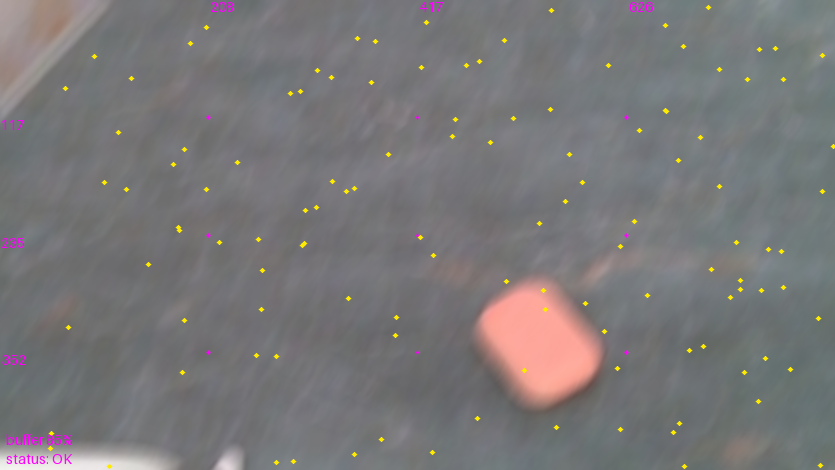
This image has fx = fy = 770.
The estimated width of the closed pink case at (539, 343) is 1.8 inches.
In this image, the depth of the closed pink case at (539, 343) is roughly 14.8 inches.
